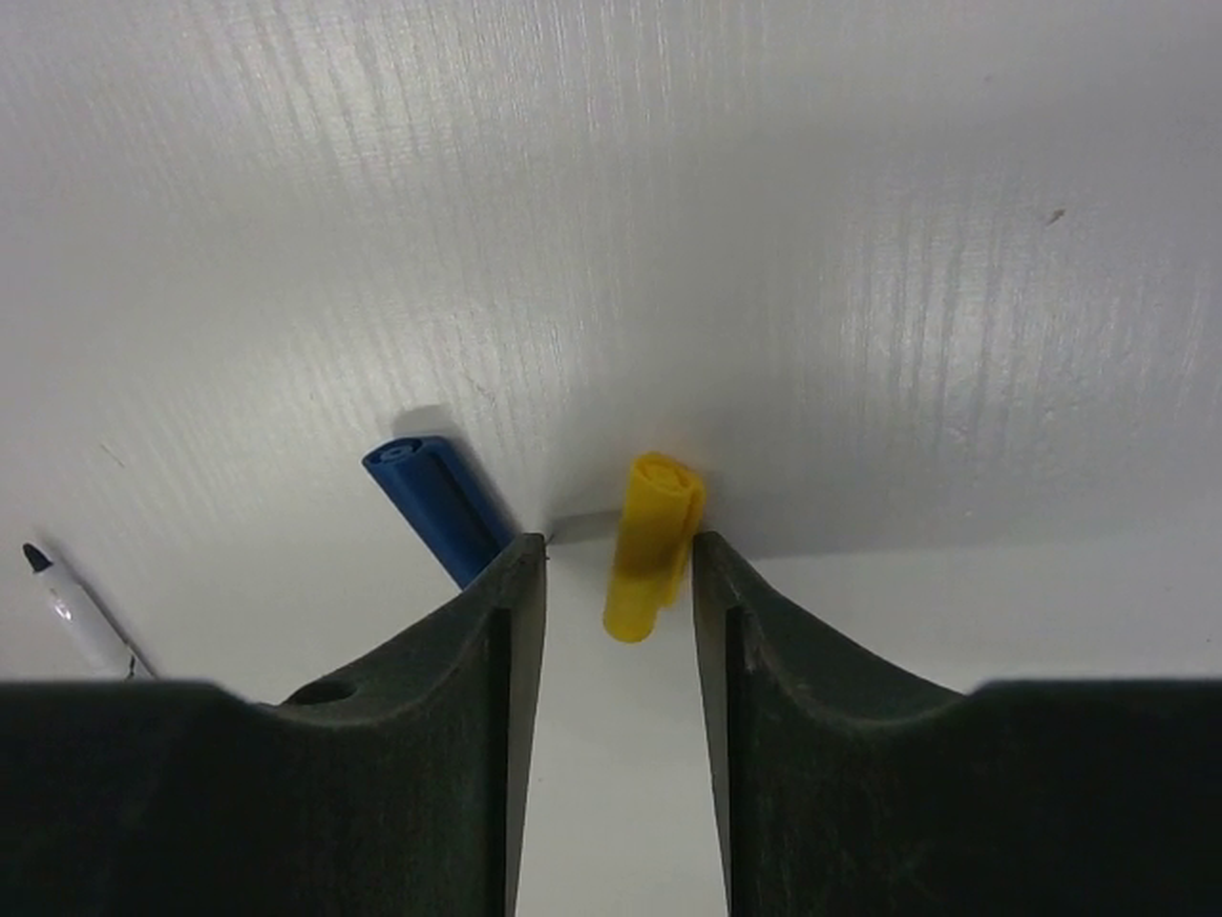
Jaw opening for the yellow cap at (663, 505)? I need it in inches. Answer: 0.5
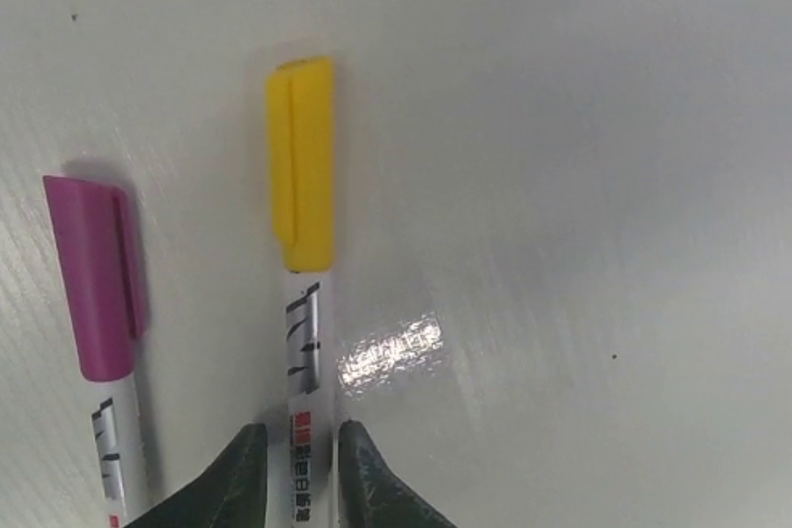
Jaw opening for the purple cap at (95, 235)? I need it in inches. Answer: 0.6
